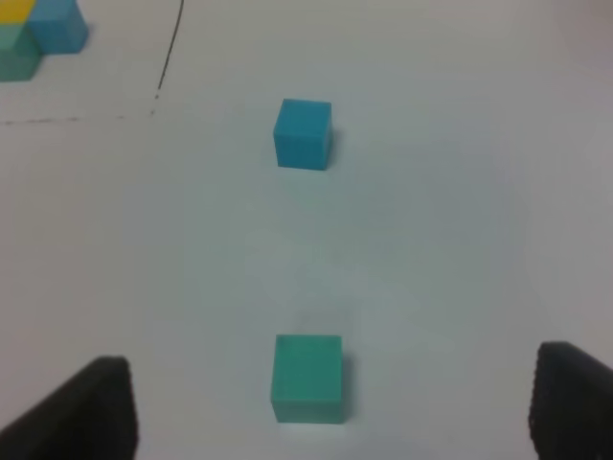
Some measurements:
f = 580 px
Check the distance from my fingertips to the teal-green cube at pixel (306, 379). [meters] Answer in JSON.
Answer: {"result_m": 0.200}
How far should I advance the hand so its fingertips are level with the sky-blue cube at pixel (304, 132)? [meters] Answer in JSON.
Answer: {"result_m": 0.323}
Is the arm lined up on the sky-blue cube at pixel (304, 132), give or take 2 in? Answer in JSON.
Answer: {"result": true}
